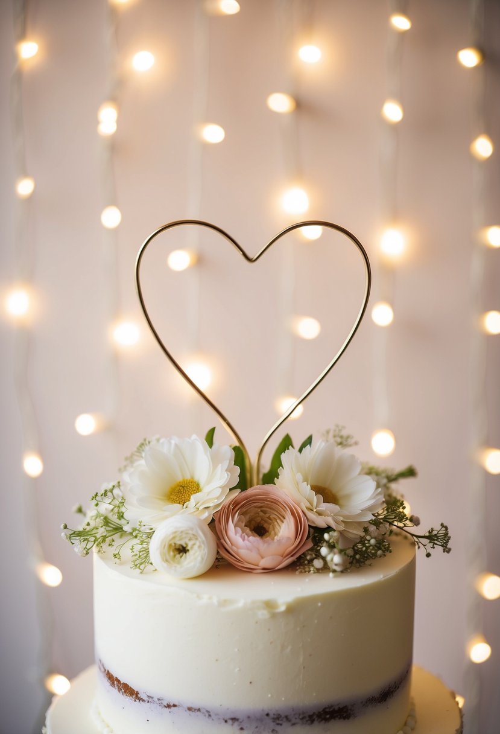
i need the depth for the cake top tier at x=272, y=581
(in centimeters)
46.5 centimeters
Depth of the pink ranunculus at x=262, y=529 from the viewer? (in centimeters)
48.3 centimeters
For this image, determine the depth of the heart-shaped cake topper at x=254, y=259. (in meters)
0.498 meters
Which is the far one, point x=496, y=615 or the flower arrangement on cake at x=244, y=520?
Point x=496, y=615
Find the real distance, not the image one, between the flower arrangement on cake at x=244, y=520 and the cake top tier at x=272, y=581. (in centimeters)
3.2 centimeters
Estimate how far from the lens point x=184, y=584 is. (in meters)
0.460 meters
